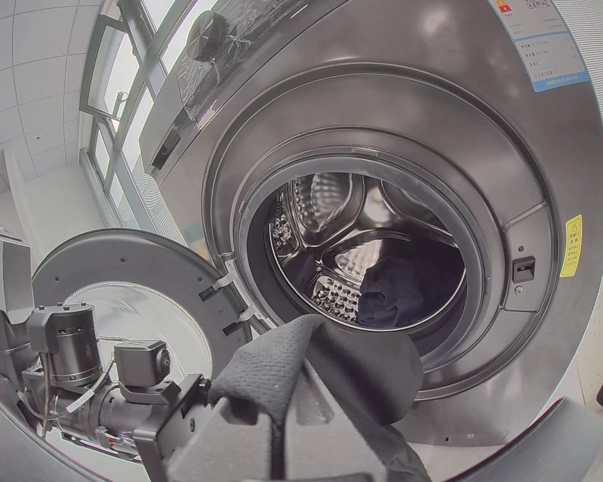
Relative to the camera, pixel (199, 251) sits at a depth of 37.4 centimeters.
Relative to the camera, pixel (233, 272) sits at a depth of 34.9 centimeters.
Relative to the camera, pixel (121, 113) sits at a depth of 148.1 centimeters.
